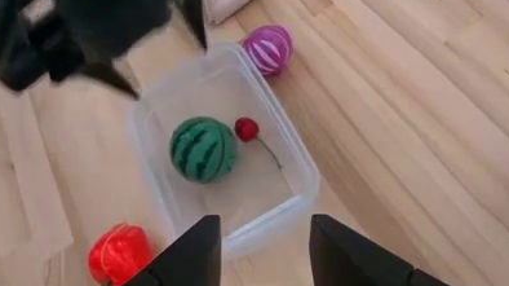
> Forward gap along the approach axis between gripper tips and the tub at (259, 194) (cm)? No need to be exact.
Around 26cm forward.
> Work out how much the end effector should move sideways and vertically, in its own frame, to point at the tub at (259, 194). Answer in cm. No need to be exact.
It's 1cm right and 11cm down.
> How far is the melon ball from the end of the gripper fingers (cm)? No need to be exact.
27cm in a straight line.
